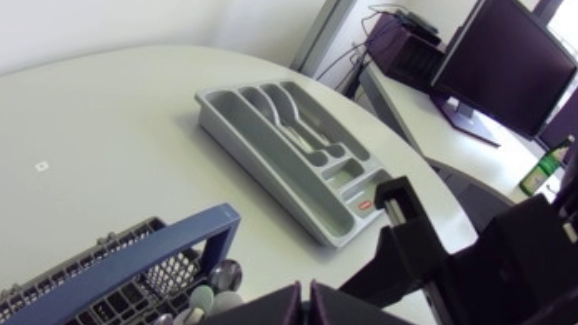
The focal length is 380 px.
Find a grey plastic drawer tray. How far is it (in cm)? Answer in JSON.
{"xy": [285, 150], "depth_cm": 65.2}
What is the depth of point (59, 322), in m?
0.149
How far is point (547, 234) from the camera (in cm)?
12.7
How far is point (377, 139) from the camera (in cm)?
94.5
